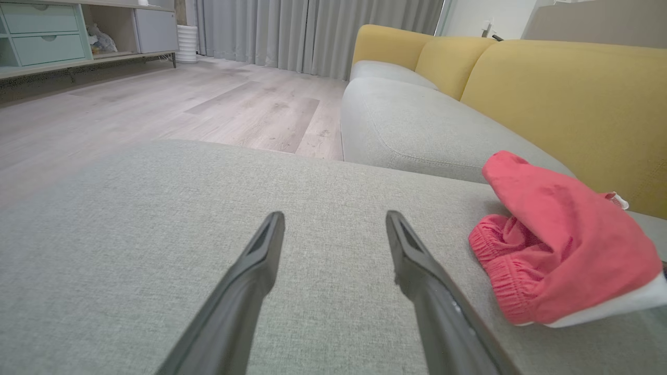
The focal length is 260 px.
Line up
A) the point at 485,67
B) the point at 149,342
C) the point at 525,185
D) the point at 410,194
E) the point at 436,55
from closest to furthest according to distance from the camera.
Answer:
1. the point at 149,342
2. the point at 525,185
3. the point at 410,194
4. the point at 485,67
5. the point at 436,55

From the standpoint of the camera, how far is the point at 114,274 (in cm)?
16.8

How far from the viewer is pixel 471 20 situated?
84.14 inches

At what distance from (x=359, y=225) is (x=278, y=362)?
13.5cm

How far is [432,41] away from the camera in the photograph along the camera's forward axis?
219.0 centimetres

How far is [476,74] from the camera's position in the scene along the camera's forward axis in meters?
1.351

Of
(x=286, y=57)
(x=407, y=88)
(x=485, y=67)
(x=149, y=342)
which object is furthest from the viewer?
(x=286, y=57)

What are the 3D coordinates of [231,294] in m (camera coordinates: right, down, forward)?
(-0.028, 0.026, 0.069)

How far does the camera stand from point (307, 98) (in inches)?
86.52

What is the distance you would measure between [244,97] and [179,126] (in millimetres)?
765

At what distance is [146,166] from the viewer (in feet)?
0.967

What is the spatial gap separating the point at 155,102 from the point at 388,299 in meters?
1.889

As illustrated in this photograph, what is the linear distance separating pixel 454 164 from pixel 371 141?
0.708 feet

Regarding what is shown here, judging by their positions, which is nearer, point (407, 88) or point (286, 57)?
point (407, 88)

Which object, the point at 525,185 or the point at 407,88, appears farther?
the point at 407,88

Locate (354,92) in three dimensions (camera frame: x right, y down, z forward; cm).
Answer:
(9.6, -49.7, 118.5)

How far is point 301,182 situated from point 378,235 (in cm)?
11.5

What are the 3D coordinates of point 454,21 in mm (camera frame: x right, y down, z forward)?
(1221, -1796, 2509)

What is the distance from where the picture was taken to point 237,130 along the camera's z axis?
1351mm

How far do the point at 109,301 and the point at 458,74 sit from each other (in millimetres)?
1843

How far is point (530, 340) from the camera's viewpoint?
167 mm

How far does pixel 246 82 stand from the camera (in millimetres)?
2354

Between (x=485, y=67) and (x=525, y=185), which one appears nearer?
(x=525, y=185)
